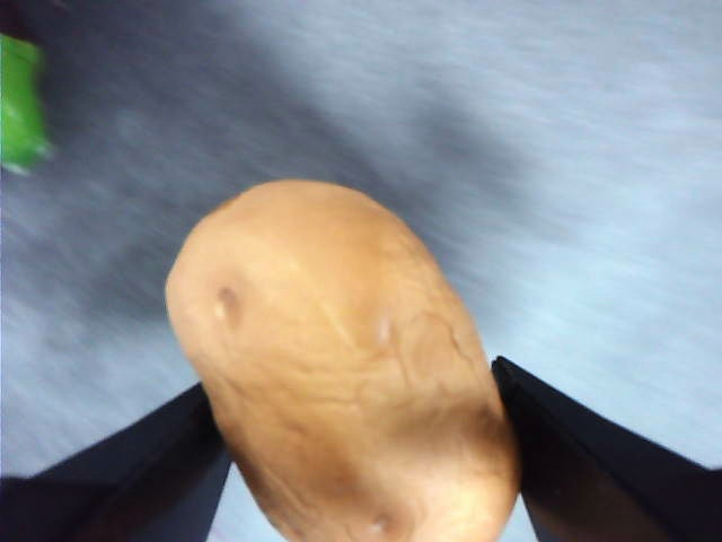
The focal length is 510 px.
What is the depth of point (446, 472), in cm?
8.6
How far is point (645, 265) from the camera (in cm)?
16.7
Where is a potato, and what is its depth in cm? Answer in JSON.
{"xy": [329, 339], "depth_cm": 7.8}
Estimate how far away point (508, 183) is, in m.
0.16
